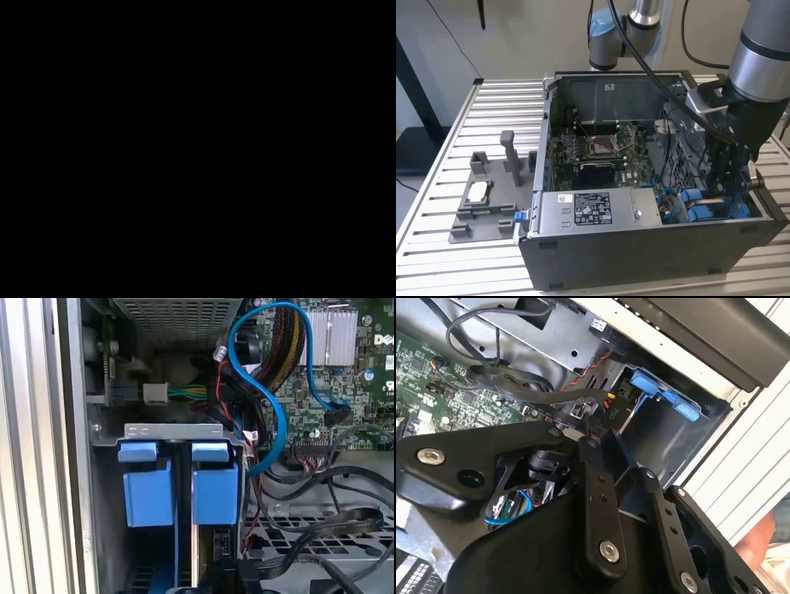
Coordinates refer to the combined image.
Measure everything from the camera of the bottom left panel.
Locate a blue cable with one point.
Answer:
[280,421]

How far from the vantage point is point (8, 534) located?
32.4cm

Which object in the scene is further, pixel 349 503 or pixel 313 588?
pixel 349 503

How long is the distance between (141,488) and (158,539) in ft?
0.495

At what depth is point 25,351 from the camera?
30.2cm

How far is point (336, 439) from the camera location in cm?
28.6

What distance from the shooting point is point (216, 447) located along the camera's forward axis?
0.151 meters

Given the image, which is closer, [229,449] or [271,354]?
[229,449]

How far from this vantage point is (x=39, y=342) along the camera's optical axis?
0.301 m

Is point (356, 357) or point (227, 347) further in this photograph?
point (356, 357)

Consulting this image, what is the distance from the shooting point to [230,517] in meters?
0.157

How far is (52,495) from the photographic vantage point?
0.319m

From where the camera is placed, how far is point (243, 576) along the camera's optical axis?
0.131 meters

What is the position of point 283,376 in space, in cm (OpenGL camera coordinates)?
(5.8, 4.6, -22.7)

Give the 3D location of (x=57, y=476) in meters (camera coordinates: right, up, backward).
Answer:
(-0.131, -0.029, -0.317)

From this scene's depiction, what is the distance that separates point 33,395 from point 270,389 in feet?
0.691

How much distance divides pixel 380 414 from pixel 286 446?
0.271 ft

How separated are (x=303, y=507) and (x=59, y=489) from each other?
230mm
